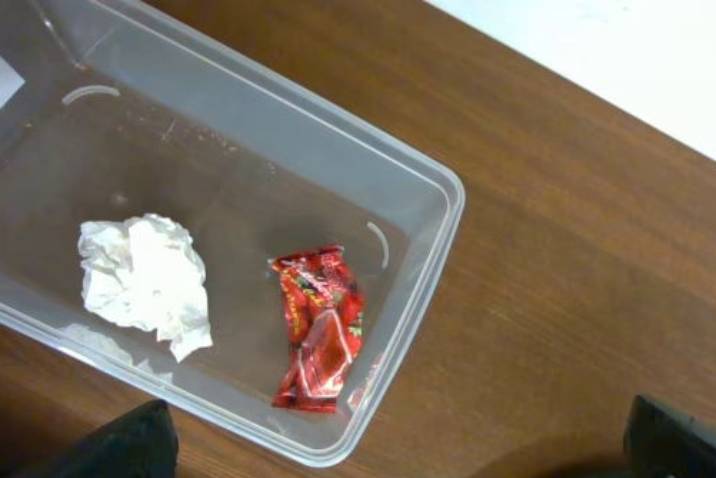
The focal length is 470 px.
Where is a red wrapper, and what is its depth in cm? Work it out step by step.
Pixel: (325, 301)
Opposite edges: (316, 250), (319, 411)
Size in pixels = √((319 − 316)² + (411 − 250)²) = 161 px
Real size ≈ 10.9 cm
Depth = focal length × real size ÷ size in pixels = 470 × 10.9 ÷ 161 = 31.8 cm
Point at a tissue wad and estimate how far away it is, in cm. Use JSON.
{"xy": [143, 292], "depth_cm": 29.5}
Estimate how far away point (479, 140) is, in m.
0.416
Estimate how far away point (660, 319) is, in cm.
40.9
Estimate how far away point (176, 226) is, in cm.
29.2
